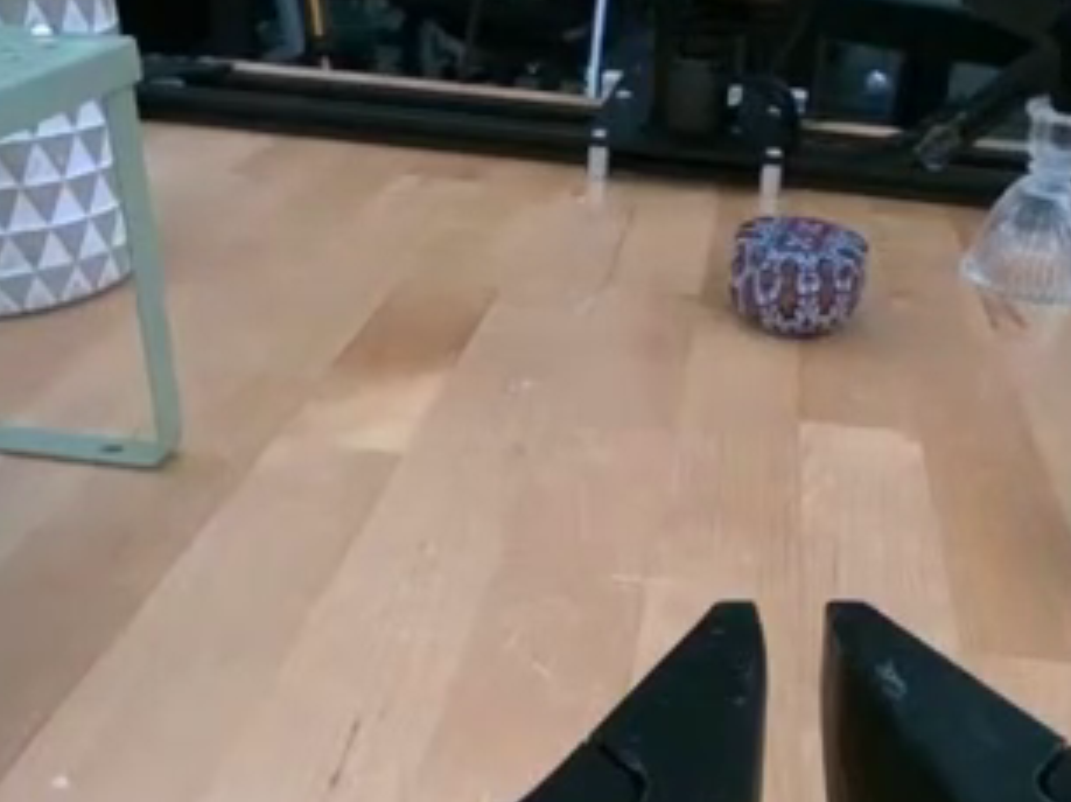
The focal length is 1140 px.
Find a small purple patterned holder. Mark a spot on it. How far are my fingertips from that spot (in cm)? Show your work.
Where the fingertips would meet: pixel (784, 651), depth ≈ 11.0 cm
Small purple patterned holder: pixel (796, 253), depth ≈ 50.7 cm
Ahead = object depth - fingertip depth = 50.7 - 11.0 = 39.7 cm
Right of the fingertips ≈ 4.2 cm
Down from the fingertips ≈ -10.8 cm
Total distance = sqrt(ahead^2 + right^2 + down^2) = sqrt(39.7^2 + 4.2^2 + (-10.8)^2) = 41.4 cm
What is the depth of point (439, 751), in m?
0.290
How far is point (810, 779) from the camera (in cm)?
29.3
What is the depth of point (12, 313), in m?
0.477
